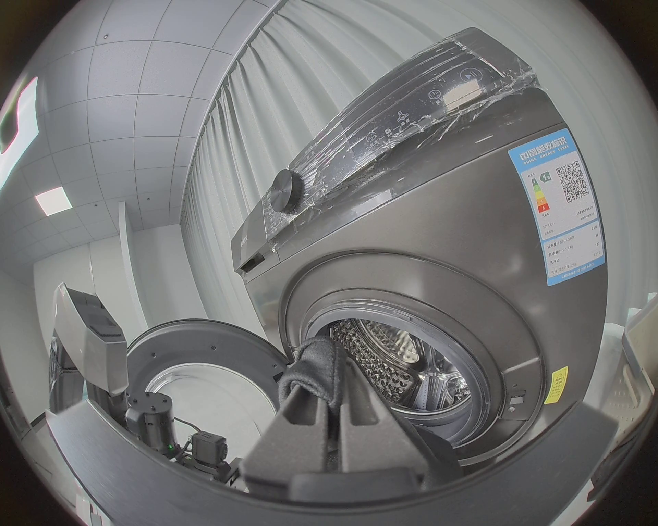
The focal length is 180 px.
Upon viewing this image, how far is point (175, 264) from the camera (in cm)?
310.7

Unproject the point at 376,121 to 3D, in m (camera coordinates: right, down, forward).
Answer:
(0.044, -0.133, 0.137)

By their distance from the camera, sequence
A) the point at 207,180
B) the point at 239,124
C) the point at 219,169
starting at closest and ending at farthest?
the point at 239,124, the point at 219,169, the point at 207,180

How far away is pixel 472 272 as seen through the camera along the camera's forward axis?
12.6 cm

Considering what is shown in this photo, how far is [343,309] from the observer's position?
0.771 feet

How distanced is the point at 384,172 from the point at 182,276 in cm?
439.5

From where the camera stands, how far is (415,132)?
0.375 ft

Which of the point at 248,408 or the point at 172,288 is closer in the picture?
the point at 248,408

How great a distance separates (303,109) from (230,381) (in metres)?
1.165

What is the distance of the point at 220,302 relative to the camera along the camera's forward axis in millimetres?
2319

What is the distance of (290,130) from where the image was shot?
847 millimetres

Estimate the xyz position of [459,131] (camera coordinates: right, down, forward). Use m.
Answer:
(0.102, -0.103, 0.099)

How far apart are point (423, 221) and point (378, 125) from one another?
0.321ft

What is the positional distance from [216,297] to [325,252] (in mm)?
2782

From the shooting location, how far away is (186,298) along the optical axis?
3069mm

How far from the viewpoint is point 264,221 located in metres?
0.289

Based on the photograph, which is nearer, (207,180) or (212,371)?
(212,371)

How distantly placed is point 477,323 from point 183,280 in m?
4.421

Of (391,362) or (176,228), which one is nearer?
(391,362)

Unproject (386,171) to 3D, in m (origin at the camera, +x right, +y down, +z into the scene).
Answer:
(0.052, -0.083, 0.146)

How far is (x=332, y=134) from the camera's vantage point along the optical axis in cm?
17.5

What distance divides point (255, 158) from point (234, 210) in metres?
0.528

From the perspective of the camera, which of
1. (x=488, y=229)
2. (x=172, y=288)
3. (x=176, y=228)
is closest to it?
(x=488, y=229)
